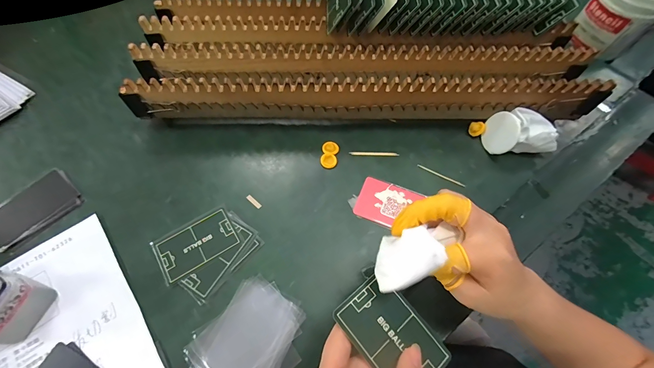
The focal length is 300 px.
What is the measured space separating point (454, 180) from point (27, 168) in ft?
1.736

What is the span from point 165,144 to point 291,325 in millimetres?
277

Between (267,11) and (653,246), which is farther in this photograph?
(653,246)

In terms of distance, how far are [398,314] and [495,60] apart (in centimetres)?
33.9

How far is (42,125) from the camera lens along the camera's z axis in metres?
0.402

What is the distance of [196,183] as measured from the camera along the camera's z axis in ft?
1.193

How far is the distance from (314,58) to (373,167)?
157mm

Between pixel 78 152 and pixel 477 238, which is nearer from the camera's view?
pixel 477 238

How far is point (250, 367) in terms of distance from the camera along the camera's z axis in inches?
10.80

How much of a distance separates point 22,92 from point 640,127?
2.921 feet

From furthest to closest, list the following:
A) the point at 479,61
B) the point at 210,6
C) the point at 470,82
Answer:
the point at 210,6 → the point at 479,61 → the point at 470,82

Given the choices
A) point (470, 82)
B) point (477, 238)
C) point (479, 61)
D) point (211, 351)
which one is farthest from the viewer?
point (479, 61)

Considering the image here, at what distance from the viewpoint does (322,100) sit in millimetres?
362

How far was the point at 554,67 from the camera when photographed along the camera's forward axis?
1.288ft

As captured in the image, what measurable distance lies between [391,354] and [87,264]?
325mm

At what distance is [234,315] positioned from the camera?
29.6 centimetres

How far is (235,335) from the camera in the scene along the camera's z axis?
28.6 cm

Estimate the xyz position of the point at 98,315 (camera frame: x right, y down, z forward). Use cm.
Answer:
(-22.9, 13.2, 30.0)

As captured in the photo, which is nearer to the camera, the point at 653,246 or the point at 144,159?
the point at 144,159

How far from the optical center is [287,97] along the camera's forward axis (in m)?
0.360

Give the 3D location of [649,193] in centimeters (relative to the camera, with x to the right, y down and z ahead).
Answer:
(129.7, 3.8, 119.8)

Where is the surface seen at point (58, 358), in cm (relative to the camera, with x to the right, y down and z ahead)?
(-25.2, 16.4, 27.9)

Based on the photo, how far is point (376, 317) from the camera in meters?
0.230
